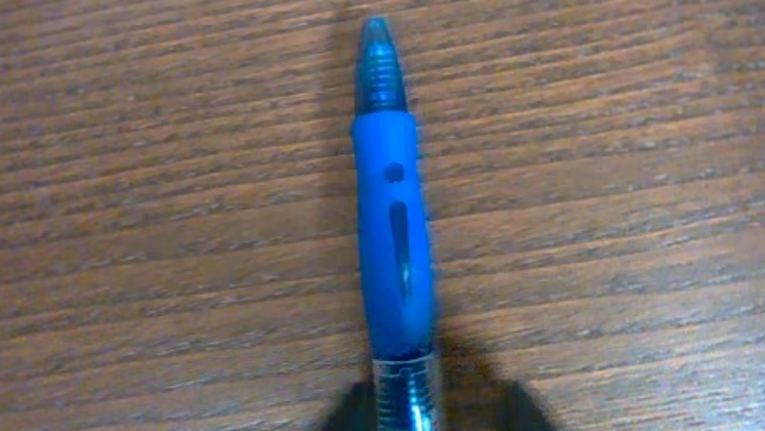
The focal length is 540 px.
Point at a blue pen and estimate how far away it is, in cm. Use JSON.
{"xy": [393, 218], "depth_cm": 8.8}
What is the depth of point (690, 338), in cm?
9.9
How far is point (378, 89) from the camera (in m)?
0.090
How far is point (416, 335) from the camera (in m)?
0.089
